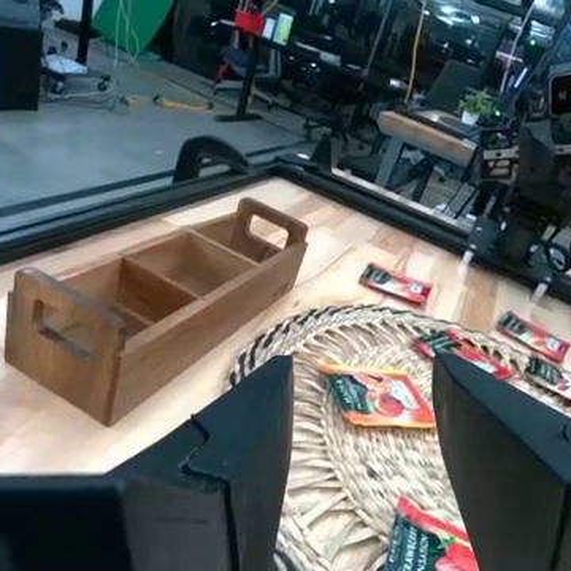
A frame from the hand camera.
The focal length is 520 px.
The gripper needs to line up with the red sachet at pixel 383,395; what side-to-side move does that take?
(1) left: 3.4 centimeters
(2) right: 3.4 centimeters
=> 2
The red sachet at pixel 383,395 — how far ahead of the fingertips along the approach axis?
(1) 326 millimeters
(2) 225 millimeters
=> 2
